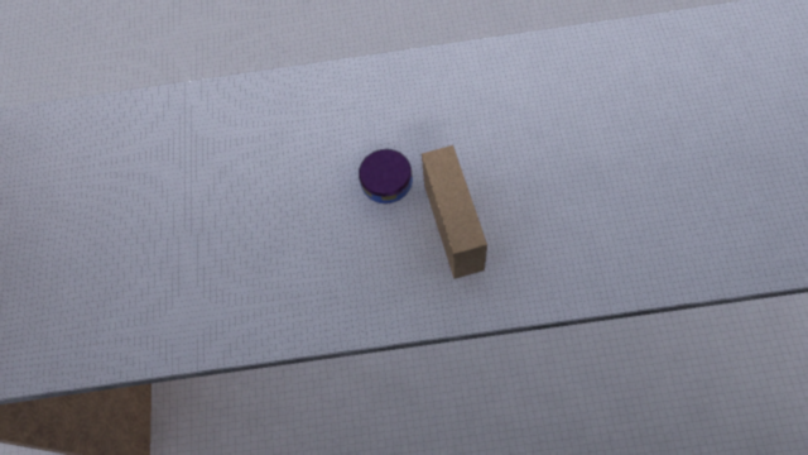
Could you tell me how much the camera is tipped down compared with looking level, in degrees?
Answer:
approx. 67°
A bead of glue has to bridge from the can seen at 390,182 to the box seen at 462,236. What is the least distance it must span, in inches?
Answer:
approx. 0.8 inches
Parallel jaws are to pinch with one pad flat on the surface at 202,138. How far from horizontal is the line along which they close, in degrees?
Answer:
approx. 90°
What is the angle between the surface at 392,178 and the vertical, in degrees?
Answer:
approx. 90°
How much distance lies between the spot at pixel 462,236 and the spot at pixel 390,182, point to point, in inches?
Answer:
approx. 7.1 inches
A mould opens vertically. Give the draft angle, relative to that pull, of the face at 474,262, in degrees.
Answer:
approx. 0°
